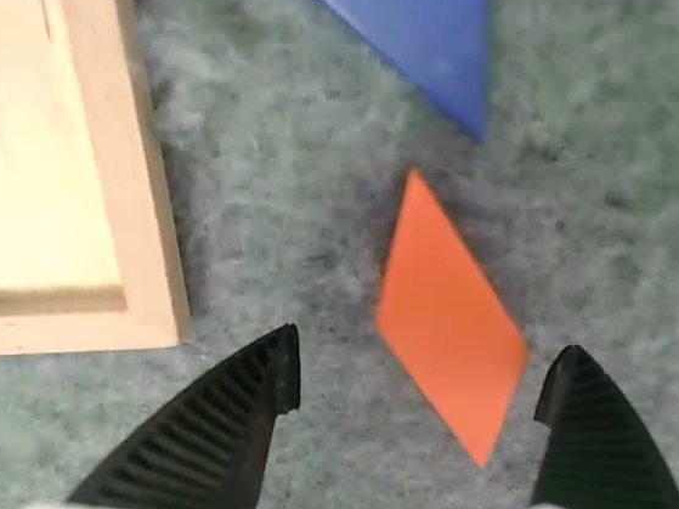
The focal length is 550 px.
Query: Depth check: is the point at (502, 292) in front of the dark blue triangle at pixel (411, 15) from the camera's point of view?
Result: No
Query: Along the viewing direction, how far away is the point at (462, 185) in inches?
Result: 4.5 in
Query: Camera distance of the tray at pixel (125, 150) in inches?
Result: 4.1 in
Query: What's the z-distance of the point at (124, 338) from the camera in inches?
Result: 4.6 in
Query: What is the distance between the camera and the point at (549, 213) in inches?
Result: 4.6 in
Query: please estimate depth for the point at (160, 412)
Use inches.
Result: 3.7 in
